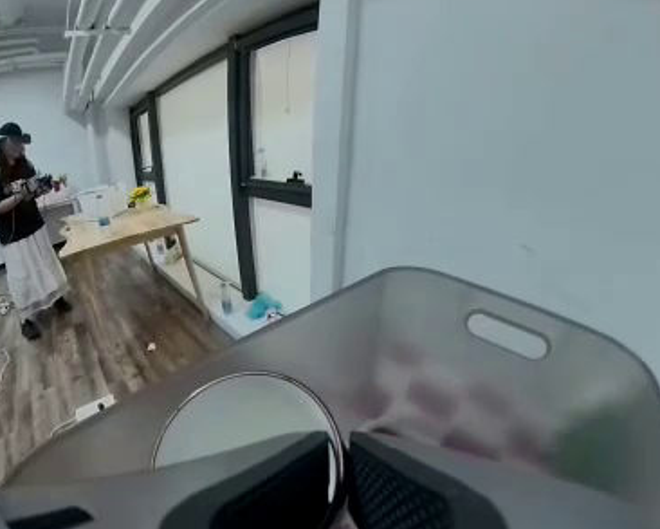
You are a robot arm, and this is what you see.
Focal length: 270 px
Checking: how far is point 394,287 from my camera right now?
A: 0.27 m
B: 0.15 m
A
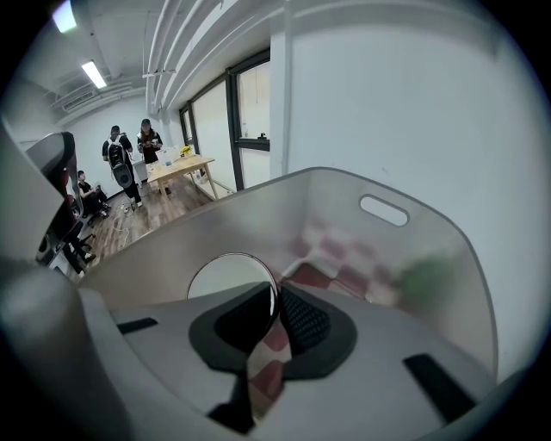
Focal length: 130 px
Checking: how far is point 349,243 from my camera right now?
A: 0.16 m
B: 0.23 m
B
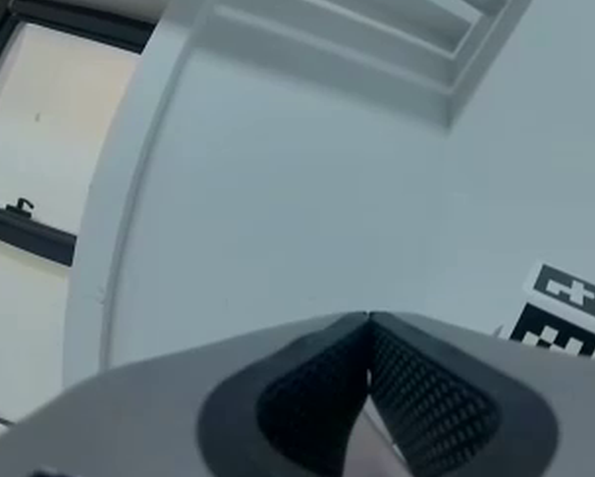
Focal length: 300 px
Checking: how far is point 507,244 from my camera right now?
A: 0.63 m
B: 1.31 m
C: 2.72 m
A
